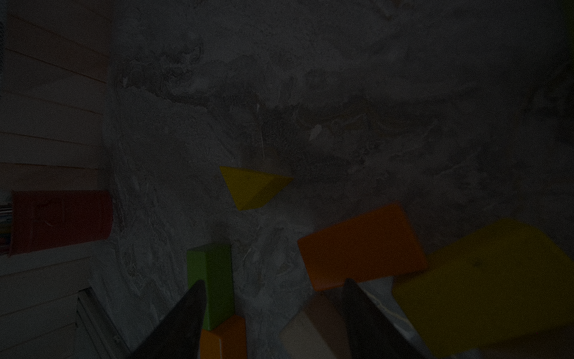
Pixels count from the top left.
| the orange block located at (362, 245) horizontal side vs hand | Right. |
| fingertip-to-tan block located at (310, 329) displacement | Right: 2.0 cm; down: 4.1 cm; forward: 0.6 cm. |
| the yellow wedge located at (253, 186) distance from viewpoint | 14.5 cm. |
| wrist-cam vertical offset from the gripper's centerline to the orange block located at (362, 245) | Up: 1.2 cm. |
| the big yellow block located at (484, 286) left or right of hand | Right. |
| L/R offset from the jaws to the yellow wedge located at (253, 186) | Left: 1.7 cm. |
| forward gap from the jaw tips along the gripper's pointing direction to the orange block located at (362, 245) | 1.6 cm. |
